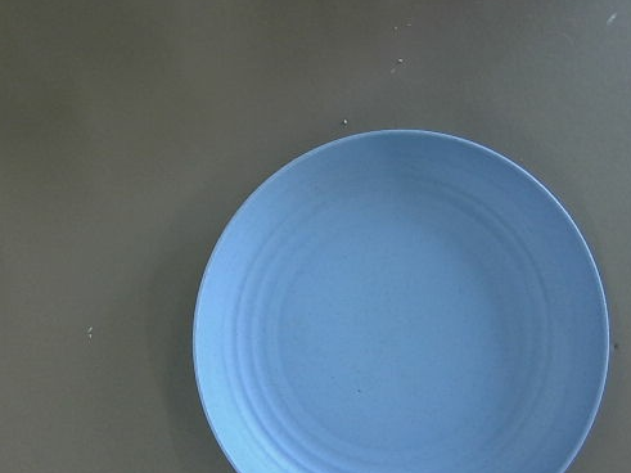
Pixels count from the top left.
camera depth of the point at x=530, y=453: 33.1 centimeters
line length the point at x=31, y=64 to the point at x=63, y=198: 7.7 centimeters
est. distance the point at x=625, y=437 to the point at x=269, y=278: 23.0 centimeters
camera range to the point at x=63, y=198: 33.0 centimeters
